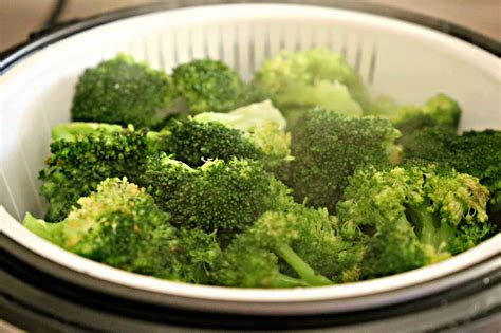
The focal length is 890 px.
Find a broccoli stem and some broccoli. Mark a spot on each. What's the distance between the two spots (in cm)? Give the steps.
Broccoli stem: pixel (80, 129), depth ≈ 39.7 cm
Broccoli: pixel (130, 235), depth ≈ 30.9 cm
Gap across the image ≈ 5.3 cm
Depth gap = 39.7 - 30.9 = 8.8 cm
Straight-line distance = √(gap across the image² + depth gap²) = √(5.3² + 8.8²) = 10.3 cm
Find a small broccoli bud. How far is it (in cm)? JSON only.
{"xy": [418, 202], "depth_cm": 33.6}
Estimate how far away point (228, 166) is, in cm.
34.5
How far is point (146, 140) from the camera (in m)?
0.376
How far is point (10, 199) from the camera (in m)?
0.380
